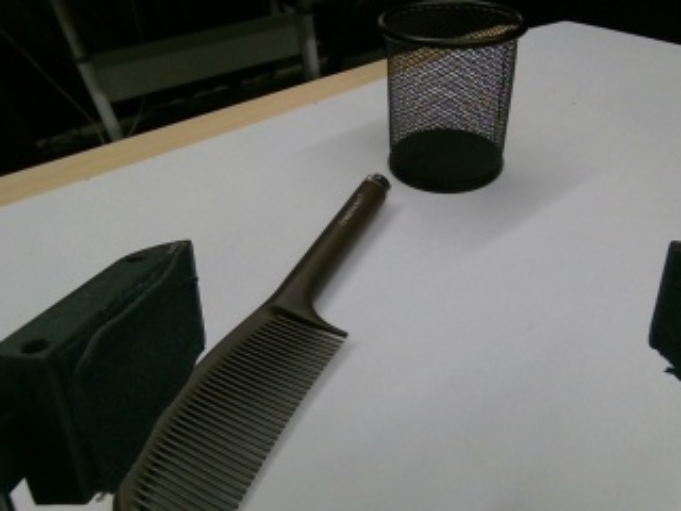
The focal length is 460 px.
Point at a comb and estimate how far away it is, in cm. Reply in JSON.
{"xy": [220, 426], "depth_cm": 18.2}
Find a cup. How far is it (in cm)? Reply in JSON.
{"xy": [452, 122], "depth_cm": 28.1}
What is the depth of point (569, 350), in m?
0.213
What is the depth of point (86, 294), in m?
0.072
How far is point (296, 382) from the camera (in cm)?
20.0
